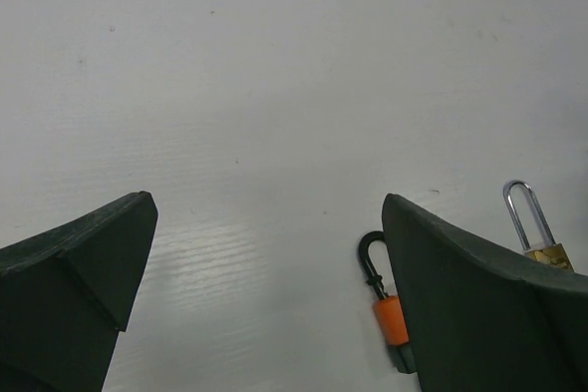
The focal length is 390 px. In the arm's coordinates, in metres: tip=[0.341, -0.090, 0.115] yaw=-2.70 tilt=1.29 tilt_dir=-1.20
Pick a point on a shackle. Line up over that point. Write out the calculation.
Shackle: at (537, 211)
Spot straight below the gripper: (234, 245)
Gap right in the image ≈ 0.239 m
Gap up in the image ≈ 0.035 m
Image right, in the arm's axes = (cos(yaw), sin(yaw)) = (cos(-2.70), sin(-2.70)) = (-0.904, -0.427)
Image up, in the arm's axes = (-sin(yaw), cos(yaw)) = (0.427, -0.904)
Move = gap right × image right + gap up × image up = 0.239 × (-0.904, -0.427) + 0.035 × (0.427, -0.904) = (-0.201, -0.134) m
New position = tip + move = (0.341, -0.090) + (-0.201, -0.134) = (0.140, -0.224) m
Distance to move = √((-0.201)² + (-0.134)²) = 0.242 m
Lined up before moving (within 0.02 m)? 0.242 ≥ 0.02, so no
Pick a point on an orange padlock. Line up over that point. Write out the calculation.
Orange padlock: at (387, 309)
Spot straight below the gripper: (234, 245)
Gap right in the image ≈ 0.095 m
Gap up in the image ≈ -0.037 m
Image right, in the arm's axes = (cos(yaw), sin(yaw)) = (cos(-2.70), sin(-2.70)) = (-0.904, -0.427)
Image up, in the arm's axes = (-sin(yaw), cos(yaw)) = (0.427, -0.904)
Move = gap right × image right + gap up × image up = 0.095 × (-0.904, -0.427) + (-0.037) × (0.427, -0.904) = (-0.102, -0.007) m
New position = tip + move = (0.341, -0.090) + (-0.102, -0.007) = (0.239, -0.097) m
Distance to move = √((-0.102)² + (-0.007)²) = 0.102 m
Lined up before moving (within 0.02 m)? 0.102 ≥ 0.02, so no
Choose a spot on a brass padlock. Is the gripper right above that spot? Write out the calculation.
Brass padlock: at (550, 252)
Spot straight below the gripper: (234, 245)
Gap right in the image ≈ 0.233 m
Gap up in the image ≈ 0.002 m
Image right, in the arm's axes = (cos(yaw), sin(yaw)) = (cos(-2.70), sin(-2.70)) = (-0.904, -0.427)
Image up, in the arm's axes = (-sin(yaw), cos(yaw)) = (0.427, -0.904)
Move = gap right × image right + gap up × image up = 0.233 × (-0.904, -0.427) + 0.002 × (0.427, -0.904) = (-0.210, -0.101) m
New position = tip + move = (0.341, -0.090) + (-0.210, -0.101) = (0.131, -0.191) m
Distance to move = √((-0.210)² + (-0.101)²) = 0.233 m
Lined up (within 0.02 m)? 0.233 ≥ 0.02, so no
